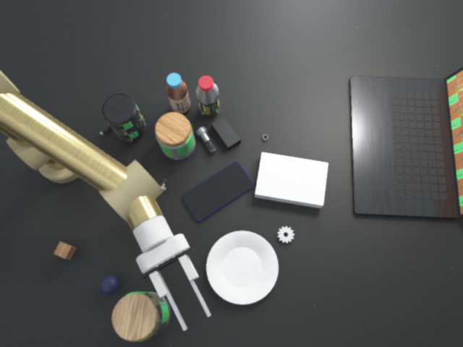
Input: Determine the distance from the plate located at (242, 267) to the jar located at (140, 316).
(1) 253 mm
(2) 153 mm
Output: (1) 253 mm
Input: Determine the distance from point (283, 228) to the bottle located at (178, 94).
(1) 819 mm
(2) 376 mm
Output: (2) 376 mm
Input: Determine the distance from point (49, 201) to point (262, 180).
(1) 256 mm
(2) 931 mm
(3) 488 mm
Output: (3) 488 mm
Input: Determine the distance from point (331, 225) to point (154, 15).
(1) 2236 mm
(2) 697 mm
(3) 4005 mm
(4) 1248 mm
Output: (2) 697 mm
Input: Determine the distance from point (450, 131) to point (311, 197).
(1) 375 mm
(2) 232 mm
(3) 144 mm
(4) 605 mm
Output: (1) 375 mm
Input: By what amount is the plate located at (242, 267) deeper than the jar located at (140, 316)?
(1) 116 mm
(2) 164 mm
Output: (2) 164 mm
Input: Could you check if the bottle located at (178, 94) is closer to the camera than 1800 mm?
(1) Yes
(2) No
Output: (1) Yes
